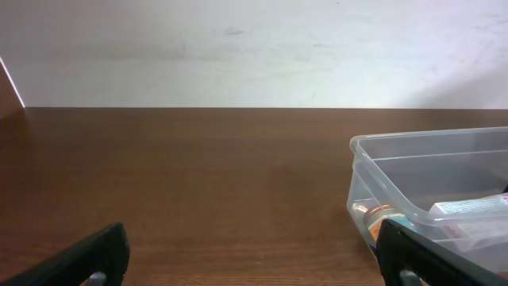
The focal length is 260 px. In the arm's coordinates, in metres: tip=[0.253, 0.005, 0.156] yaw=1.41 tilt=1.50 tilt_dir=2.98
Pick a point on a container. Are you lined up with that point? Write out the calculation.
Container: at (418, 169)
Spot straight below the gripper: below the picture
Gap right in the picture ≈ 0.215 m
Gap up in the picture ≈ 0.205 m
Picture right, in the arm's axes = (cos(yaw), sin(yaw)) = (cos(1.41), sin(1.41)) = (0.160, 0.987)
Picture up, in the arm's axes = (-sin(yaw), cos(yaw)) = (-0.987, 0.160)
Move = gap right × picture right + gap up × picture up = 0.215 × (0.160, 0.987) + 0.205 × (-0.987, 0.160) = (-0.168, 0.245) m
Goal = tip + move = (0.253, 0.005) + (-0.168, 0.245) = (0.085, 0.250) m
Length of the move = √((-0.168)² + 0.245²) = 0.297 m
Lined up (within 0.02 m)? 0.297 ≥ 0.02, so no
